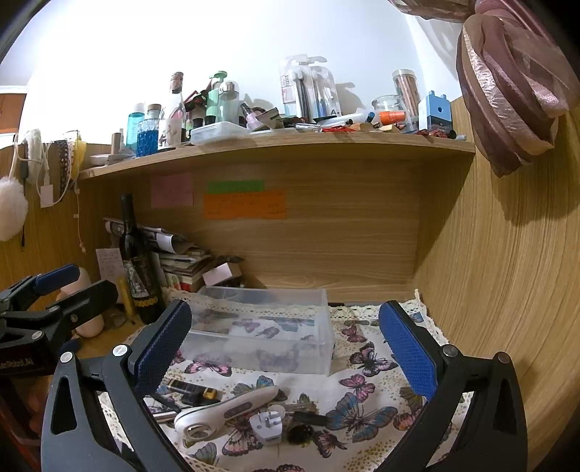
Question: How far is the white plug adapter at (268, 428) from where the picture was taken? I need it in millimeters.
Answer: 187mm.

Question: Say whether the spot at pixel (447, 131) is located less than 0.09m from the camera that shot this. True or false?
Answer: false

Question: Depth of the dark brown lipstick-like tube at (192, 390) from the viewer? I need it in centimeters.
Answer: Depth: 25.1cm.

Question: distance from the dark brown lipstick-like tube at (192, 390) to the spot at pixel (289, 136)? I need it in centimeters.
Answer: About 37.3cm, straight-line.

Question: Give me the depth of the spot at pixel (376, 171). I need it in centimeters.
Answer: It's 44.7cm away.

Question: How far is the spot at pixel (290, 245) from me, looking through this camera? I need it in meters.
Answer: 0.524m or so.

